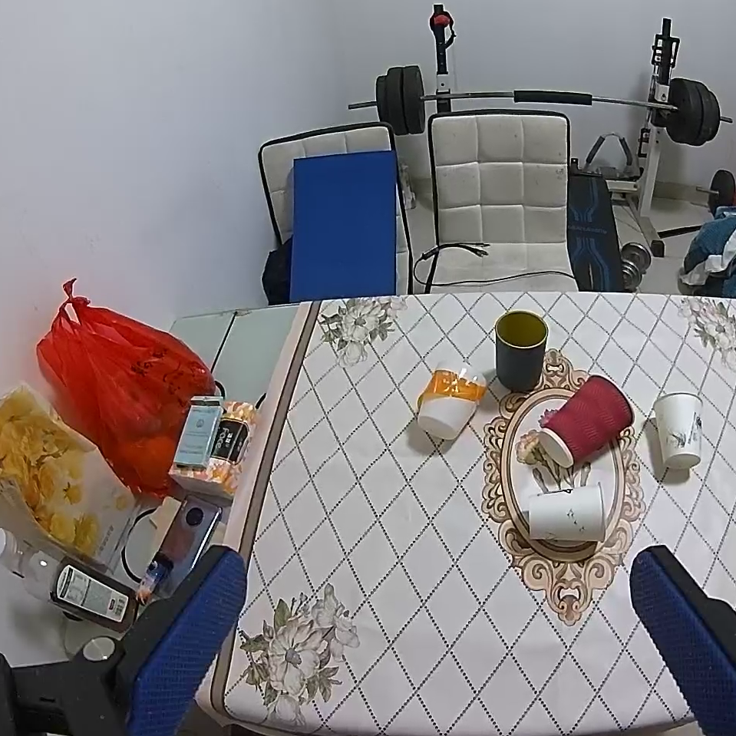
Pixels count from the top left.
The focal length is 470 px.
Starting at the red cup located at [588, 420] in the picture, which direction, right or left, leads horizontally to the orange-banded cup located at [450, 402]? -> left
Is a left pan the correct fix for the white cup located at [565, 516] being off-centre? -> no
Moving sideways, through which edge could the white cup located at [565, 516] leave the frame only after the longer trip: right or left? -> left
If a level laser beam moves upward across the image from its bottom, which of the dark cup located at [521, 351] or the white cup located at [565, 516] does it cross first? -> the white cup
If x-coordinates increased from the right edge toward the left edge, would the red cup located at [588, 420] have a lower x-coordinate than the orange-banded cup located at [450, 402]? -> yes
